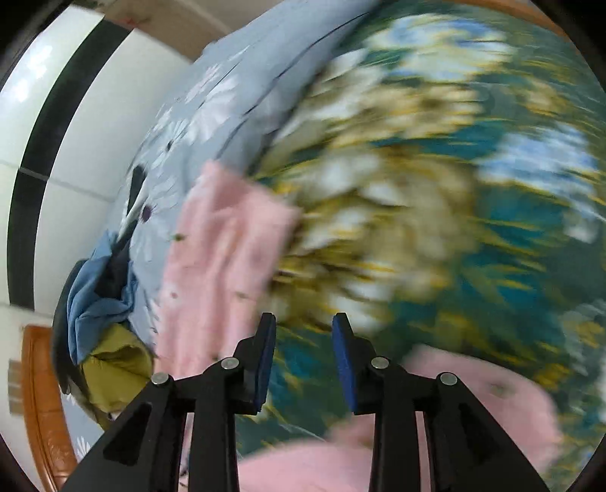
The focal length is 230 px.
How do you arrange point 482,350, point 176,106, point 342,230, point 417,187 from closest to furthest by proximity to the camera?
point 482,350
point 417,187
point 342,230
point 176,106

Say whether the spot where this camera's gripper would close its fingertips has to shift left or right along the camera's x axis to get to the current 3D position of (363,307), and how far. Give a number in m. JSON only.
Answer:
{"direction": "right", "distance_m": 0.043}

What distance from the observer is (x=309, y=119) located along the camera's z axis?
0.774ft

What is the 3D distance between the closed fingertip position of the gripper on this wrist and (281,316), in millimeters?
77

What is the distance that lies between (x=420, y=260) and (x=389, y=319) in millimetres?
46

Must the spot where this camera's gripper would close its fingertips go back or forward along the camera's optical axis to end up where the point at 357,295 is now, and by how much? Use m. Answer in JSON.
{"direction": "forward", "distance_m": 0.039}

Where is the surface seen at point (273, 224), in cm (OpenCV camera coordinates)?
(-2.6, -3.1, 21.0)

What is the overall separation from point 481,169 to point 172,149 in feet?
1.264

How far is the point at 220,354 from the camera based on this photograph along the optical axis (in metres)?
0.214

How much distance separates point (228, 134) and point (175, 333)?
0.255 meters

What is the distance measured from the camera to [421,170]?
0.156 m

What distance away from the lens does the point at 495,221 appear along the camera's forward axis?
118 mm

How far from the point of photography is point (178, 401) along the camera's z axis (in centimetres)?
6.1

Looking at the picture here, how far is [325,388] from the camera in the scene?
0.540 feet

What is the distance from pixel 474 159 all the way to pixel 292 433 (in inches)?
11.06

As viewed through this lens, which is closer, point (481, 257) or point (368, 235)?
point (481, 257)

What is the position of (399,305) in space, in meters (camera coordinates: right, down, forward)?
(0.067, 0.033, 0.149)

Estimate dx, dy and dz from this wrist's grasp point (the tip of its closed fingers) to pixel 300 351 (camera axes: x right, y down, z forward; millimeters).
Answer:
(-3, 42, 55)

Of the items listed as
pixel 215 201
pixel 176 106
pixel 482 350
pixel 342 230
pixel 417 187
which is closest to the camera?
pixel 482 350

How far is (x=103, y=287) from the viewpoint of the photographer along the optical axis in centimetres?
32.2

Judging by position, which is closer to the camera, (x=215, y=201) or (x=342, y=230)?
(x=342, y=230)

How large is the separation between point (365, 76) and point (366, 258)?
21.5 centimetres

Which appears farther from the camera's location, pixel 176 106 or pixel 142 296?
pixel 176 106

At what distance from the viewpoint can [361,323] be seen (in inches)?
6.36

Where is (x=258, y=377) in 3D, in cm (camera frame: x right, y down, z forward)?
(-1.6, 4.3, 7.4)

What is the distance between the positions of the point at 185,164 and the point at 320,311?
0.253 metres

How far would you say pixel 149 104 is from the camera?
0.910 meters
